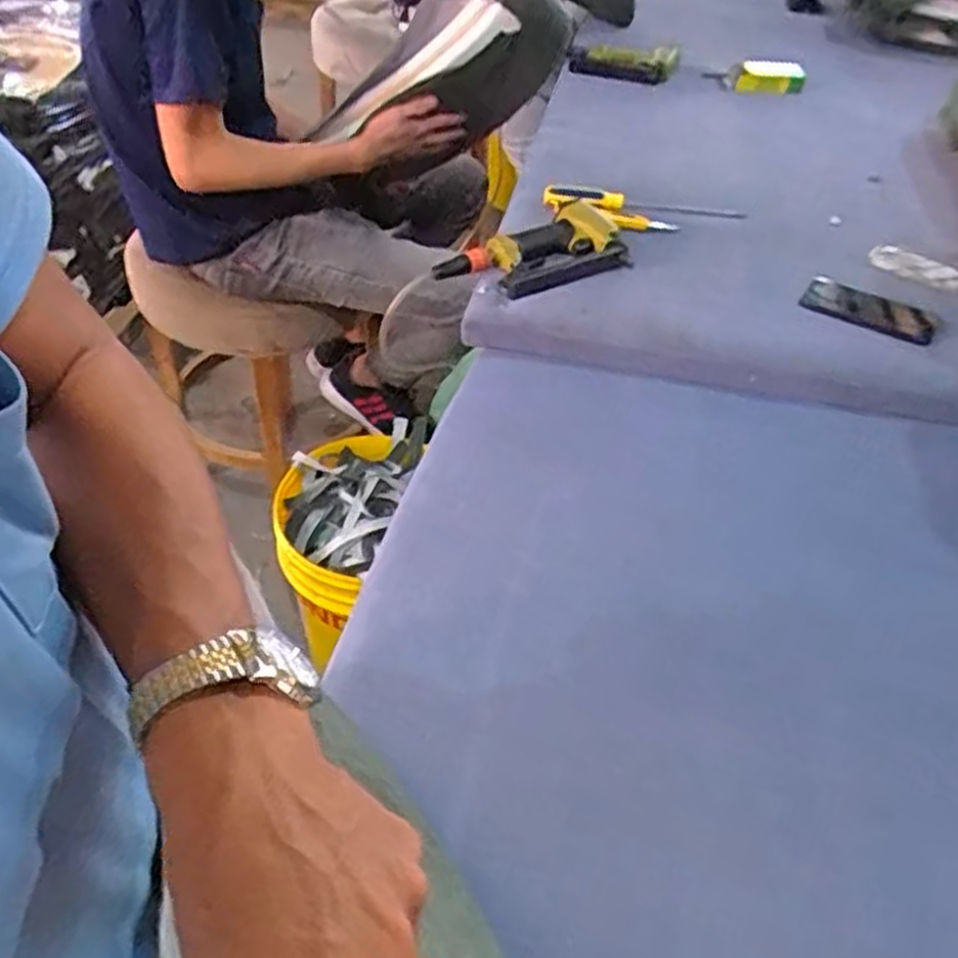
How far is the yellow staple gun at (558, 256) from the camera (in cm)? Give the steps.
Edges: (491, 264), (617, 226)
Physical size across the line of sight: about 17.2 cm
Size in pixels = sqrt((617 - 491)^2 + (264 - 226)^2) = 132 px
Focal length: about 820 px
Depth = focal length * physical size / size in pixels = 820 * 17.2 / 132 = 106.8 cm
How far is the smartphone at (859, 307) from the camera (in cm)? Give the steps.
Edges: (804, 290), (935, 332)
Physical size across the line of sight: about 16.8 cm
Size in pixels = sqrt((935 - 804)^2 + (332 - 290)^2) = 138 px
Depth = focal length * physical size / size in pixels = 820 * 16.8 / 138 = 99.8 cm
